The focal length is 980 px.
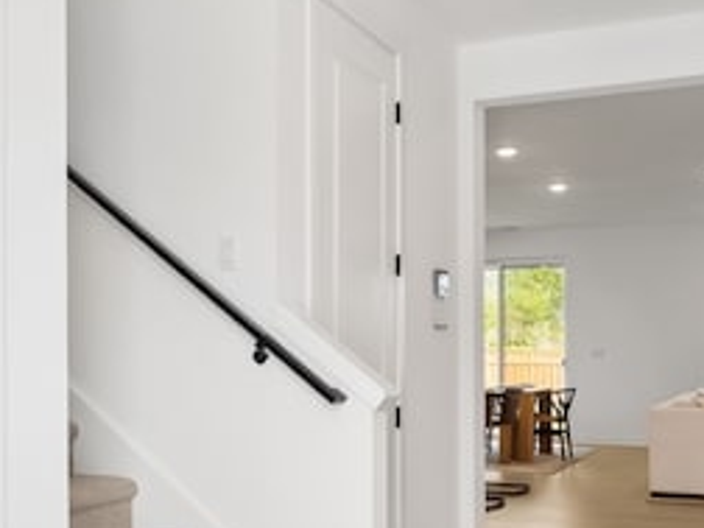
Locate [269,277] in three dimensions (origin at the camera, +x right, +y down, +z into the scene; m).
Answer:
(-0.27, 0.05, 3.18)

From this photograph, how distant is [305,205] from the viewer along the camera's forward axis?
3374mm

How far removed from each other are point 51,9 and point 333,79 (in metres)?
1.59

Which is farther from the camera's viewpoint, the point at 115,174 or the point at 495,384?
the point at 495,384

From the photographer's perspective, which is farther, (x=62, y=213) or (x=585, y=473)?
(x=585, y=473)

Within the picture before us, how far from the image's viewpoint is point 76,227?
3491 millimetres

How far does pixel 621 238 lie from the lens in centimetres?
1253

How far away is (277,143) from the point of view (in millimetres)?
3236

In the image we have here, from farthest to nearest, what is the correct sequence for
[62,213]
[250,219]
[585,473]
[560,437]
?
[560,437] → [585,473] → [250,219] → [62,213]

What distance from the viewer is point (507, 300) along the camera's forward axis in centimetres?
1308

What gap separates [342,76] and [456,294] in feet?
4.99

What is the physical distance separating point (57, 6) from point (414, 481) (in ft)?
8.72

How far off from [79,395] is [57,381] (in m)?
1.35

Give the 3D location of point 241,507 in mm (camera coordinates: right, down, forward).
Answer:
(-360, 795, 3145)

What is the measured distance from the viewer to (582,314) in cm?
1263

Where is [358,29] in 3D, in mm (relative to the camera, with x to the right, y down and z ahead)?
(27, -899, 3870)

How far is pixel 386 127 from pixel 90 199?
130cm

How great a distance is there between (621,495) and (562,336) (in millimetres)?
5124

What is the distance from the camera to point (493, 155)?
317 inches

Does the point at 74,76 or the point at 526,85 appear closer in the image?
the point at 74,76

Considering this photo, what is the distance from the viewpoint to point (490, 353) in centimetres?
1287

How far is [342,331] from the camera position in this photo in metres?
3.60

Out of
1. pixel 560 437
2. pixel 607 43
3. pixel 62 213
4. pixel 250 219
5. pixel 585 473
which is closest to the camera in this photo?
pixel 62 213
